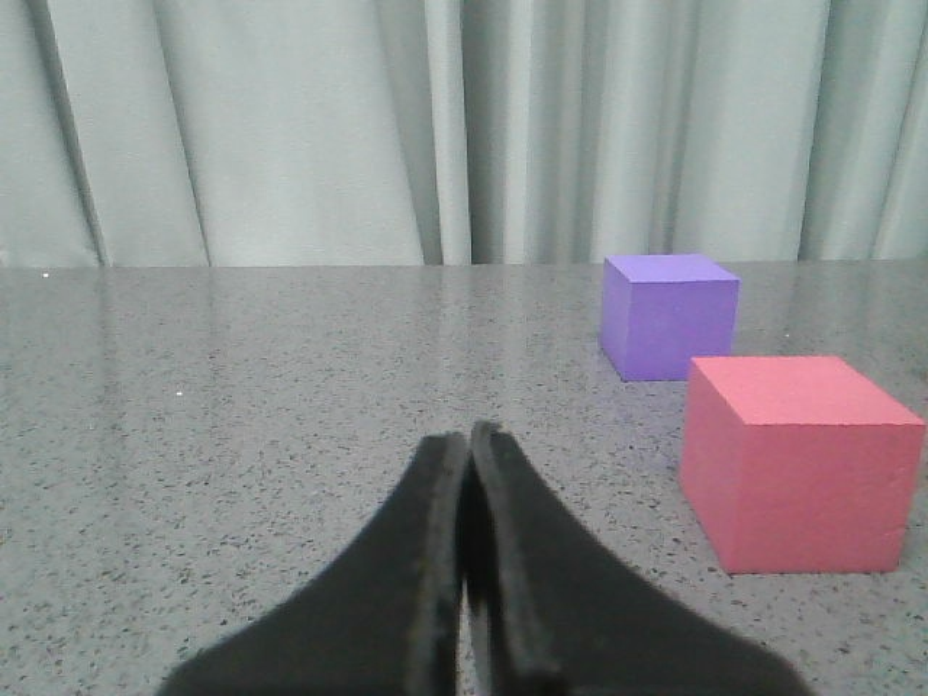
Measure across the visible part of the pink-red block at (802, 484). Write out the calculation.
Actual size ≈ 8.1 cm
Edge pixels: (802, 357), (802, 572)
Apparent size = 572 − 357 = 215 px
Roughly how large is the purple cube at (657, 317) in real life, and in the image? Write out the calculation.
Actual size ≈ 7.9 cm
Edge pixels: (602, 318), (733, 316)
Apparent size = √((733 − 602)² + (318 − 316)²) = 131 px
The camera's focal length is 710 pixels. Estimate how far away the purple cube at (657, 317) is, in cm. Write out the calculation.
Distance = focal length × actual size ÷ apparent size = 710 × 7.9 ÷ 131 = 42.8 cm
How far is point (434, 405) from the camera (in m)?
0.380
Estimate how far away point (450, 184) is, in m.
0.647
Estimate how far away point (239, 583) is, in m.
0.248
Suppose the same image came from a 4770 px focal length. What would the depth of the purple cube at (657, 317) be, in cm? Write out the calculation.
Distance = focal length × actual size ÷ apparent size = 4770 × 7.9 ÷ 131 = 287.7 cm
